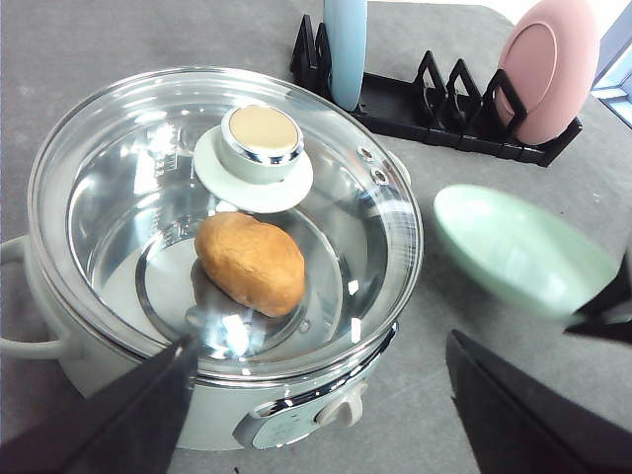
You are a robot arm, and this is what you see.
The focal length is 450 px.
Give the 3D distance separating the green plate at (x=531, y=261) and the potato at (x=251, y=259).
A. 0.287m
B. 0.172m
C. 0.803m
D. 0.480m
A
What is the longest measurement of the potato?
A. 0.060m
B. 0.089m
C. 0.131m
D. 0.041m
B
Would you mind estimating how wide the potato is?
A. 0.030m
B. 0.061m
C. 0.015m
B
